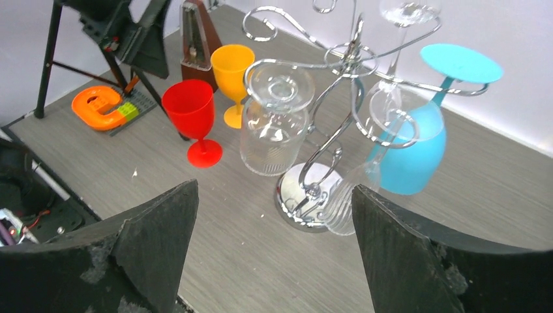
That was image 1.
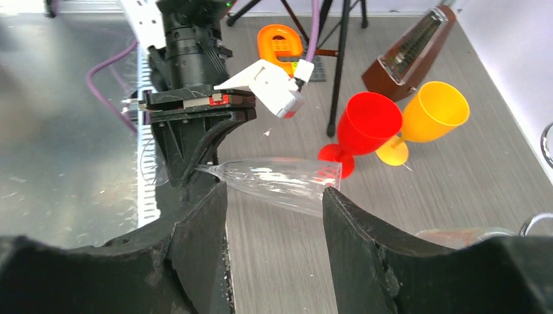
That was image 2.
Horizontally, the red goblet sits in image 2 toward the right.
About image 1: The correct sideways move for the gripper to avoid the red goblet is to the right.
